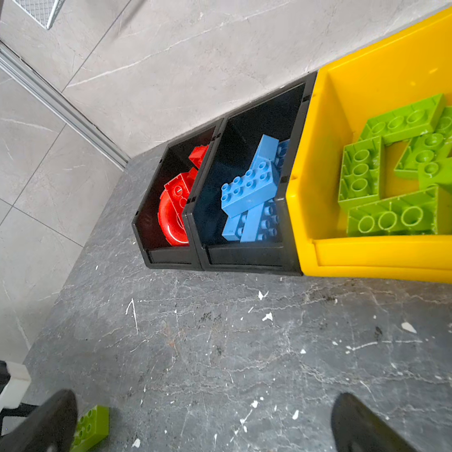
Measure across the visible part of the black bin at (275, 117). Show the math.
Real span ~ 18.3 cm
Edge pixels: (240, 271), (253, 103)
Span in the image = sqrt((253 - 240)**2 + (271 - 103)**2) = 169 px
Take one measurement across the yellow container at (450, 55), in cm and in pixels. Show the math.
Real span ~ 18.3 cm
Edge pixels: (400, 279), (417, 24)
Span in the image = sqrt((417 - 400)**2 + (279 - 24)**2) = 256 px
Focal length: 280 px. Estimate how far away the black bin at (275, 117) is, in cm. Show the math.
Distance = focal length * real span / span in the image = 280 * 18.3 / 169 = 30.3 cm
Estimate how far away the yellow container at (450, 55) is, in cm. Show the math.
Distance = focal length * real span / span in the image = 280 * 18.3 / 256 = 20.0 cm
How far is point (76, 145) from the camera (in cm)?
80.7
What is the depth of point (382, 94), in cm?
25.1
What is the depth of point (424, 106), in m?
0.237
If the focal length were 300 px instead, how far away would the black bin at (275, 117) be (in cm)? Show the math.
Distance = focal length * real span / span in the image = 300 * 18.3 / 169 = 32.5 cm
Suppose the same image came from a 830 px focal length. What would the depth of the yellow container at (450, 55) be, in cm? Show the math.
Distance = focal length * real span / span in the image = 830 * 18.3 / 256 = 59.3 cm
